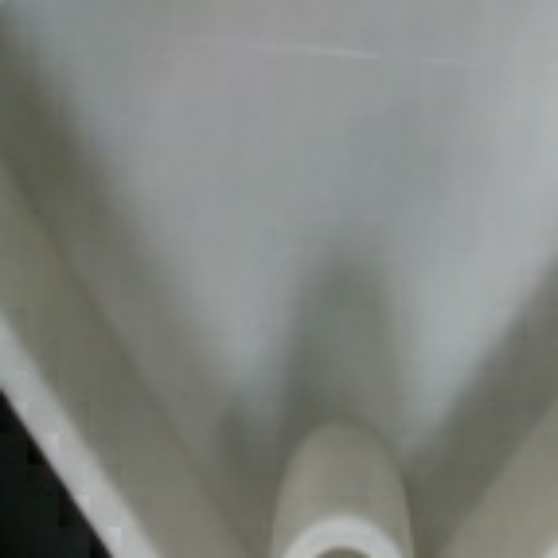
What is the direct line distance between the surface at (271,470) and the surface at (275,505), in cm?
0.5 cm
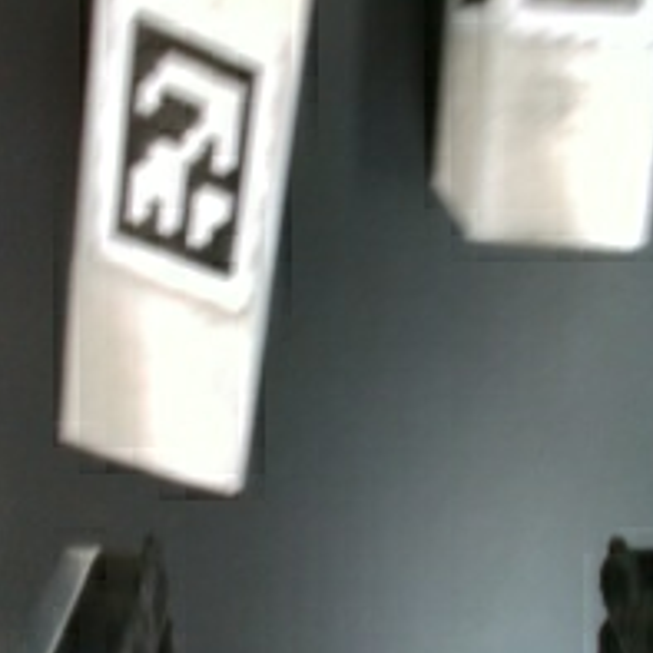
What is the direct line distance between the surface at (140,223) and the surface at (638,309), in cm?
11.0 cm
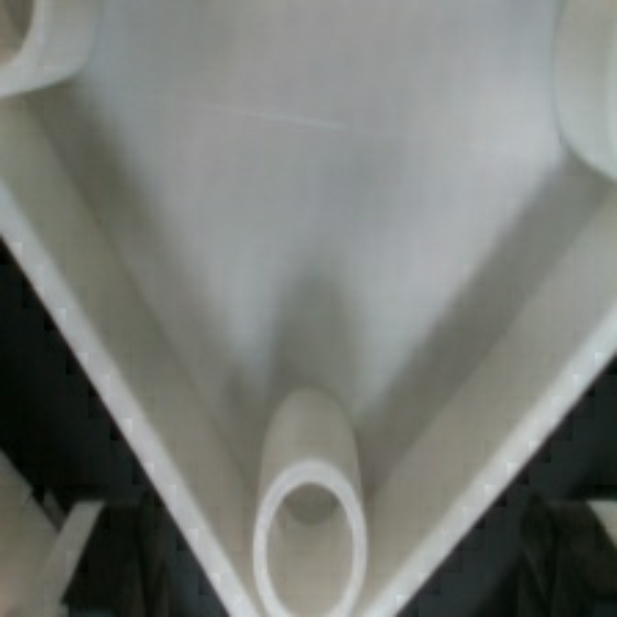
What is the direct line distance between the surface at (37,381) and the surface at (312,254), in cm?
9.0 cm
